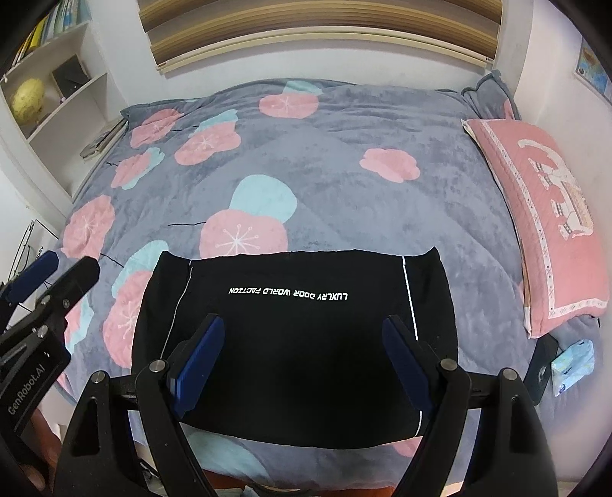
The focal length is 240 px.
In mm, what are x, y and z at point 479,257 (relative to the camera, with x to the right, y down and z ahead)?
(373, 3, 408)

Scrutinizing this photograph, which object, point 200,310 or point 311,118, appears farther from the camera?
point 311,118

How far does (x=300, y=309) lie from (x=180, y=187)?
51.2cm

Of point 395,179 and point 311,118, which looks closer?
point 395,179

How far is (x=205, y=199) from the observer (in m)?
0.550

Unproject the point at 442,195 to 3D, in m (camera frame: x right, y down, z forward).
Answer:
(0.330, -0.147, 0.492)

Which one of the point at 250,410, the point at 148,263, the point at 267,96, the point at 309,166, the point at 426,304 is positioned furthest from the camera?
the point at 267,96

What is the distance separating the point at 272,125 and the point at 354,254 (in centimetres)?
53.8

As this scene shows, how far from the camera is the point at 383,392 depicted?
0.263 meters

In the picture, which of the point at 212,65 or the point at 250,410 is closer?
the point at 250,410

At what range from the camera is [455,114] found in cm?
60.6

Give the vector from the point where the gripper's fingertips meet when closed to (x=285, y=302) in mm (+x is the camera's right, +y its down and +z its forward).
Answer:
(-30, 30, 195)

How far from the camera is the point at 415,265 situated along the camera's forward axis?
0.357m

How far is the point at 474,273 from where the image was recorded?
394mm

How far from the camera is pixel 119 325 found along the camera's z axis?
1.297 ft

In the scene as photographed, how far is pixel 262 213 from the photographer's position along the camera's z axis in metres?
0.516

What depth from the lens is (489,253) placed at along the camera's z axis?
1.337 ft

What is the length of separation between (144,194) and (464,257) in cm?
87.3

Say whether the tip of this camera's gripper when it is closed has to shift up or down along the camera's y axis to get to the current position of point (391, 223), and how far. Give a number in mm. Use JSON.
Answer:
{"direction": "up", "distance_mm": 105}

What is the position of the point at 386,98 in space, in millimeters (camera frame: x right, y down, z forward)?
(283, -557, 665)

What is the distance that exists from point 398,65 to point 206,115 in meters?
0.769

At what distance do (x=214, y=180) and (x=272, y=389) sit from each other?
52.5cm

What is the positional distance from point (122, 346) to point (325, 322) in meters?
0.446

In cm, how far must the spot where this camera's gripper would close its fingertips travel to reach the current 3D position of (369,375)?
20.6

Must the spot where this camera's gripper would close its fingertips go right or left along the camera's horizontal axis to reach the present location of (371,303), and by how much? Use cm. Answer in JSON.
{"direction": "right", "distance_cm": 9.2}

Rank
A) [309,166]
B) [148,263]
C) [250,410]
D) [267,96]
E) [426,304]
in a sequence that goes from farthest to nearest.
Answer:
[267,96], [309,166], [148,263], [426,304], [250,410]

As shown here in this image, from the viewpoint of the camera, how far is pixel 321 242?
0.473 meters
